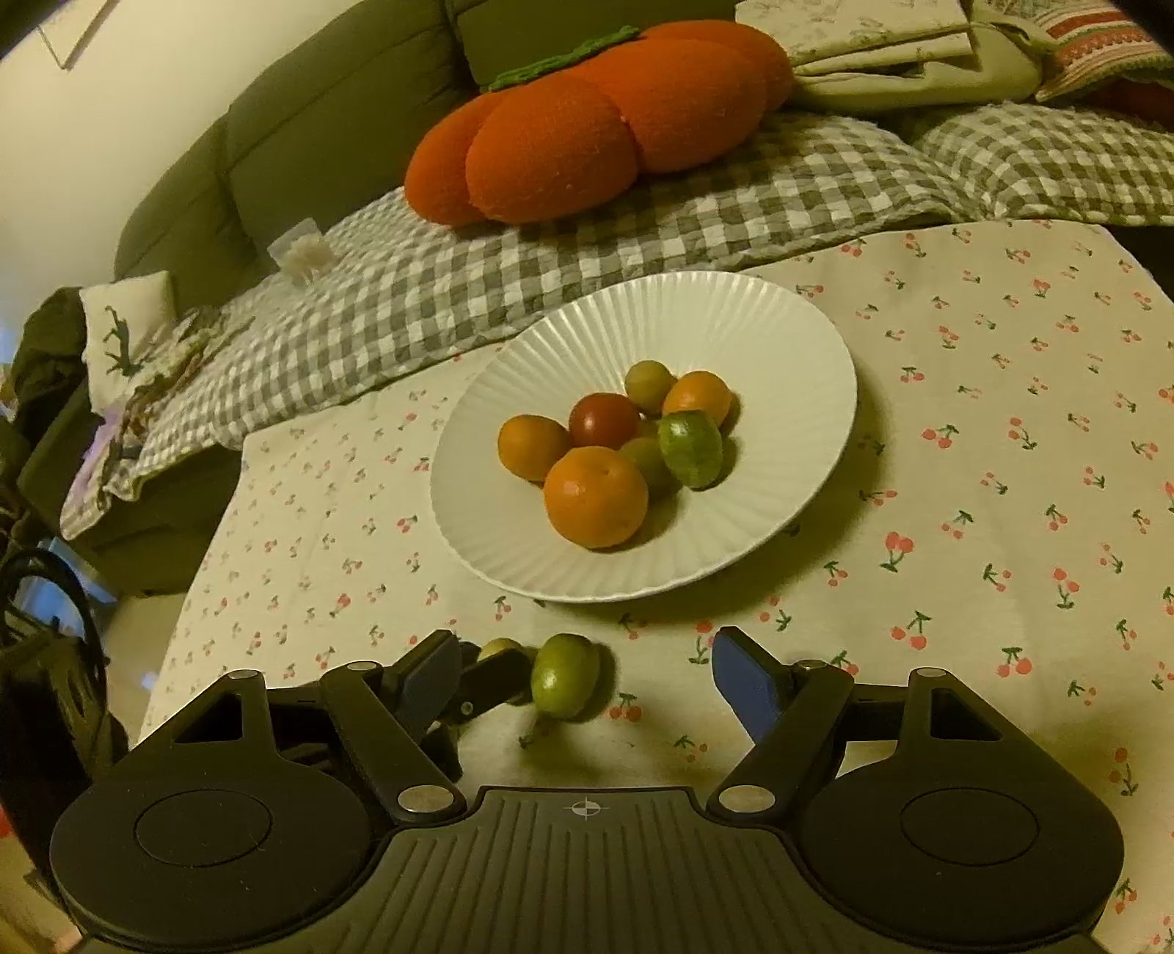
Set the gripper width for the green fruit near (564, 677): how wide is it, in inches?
Approximately 1.0in.
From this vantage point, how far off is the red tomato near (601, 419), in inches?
Approximately 10.3in.
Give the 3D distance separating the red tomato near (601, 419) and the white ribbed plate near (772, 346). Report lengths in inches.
Approximately 3.7in.
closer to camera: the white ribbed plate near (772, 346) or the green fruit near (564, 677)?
The green fruit.
